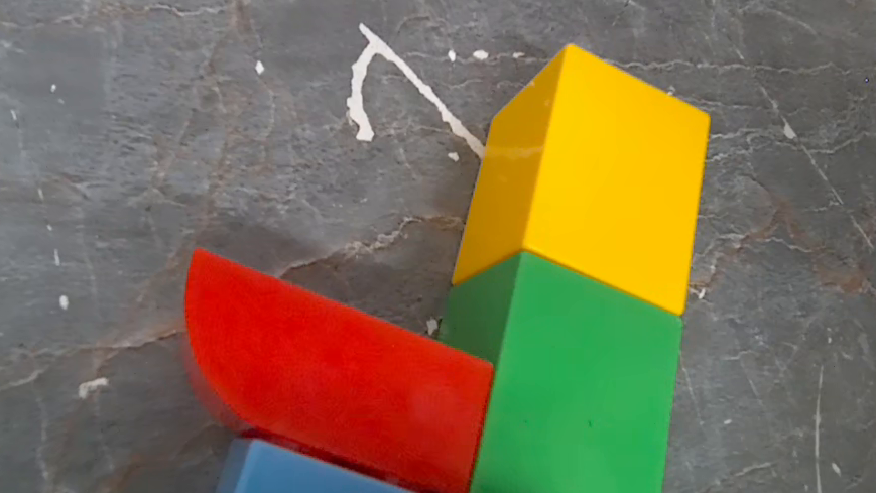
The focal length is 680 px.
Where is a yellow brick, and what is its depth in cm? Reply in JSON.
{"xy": [595, 151], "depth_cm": 11.8}
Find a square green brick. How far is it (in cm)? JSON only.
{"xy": [582, 348], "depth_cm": 10.9}
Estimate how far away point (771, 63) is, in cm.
18.3
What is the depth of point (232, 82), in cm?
13.5
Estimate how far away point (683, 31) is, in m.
0.18
